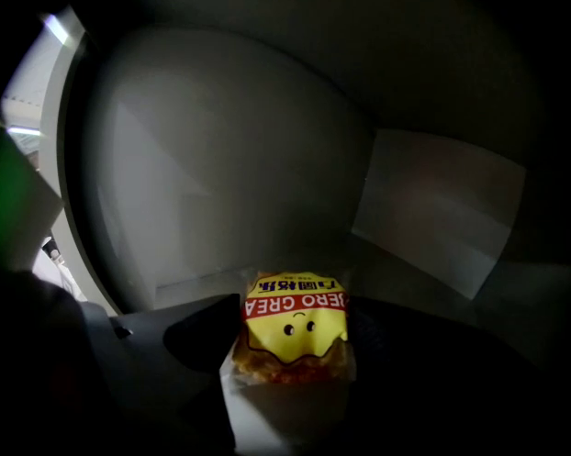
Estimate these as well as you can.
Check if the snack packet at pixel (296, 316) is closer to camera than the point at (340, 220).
Yes
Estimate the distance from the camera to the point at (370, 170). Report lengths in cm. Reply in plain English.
Estimated at 24 centimetres.
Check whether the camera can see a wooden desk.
No
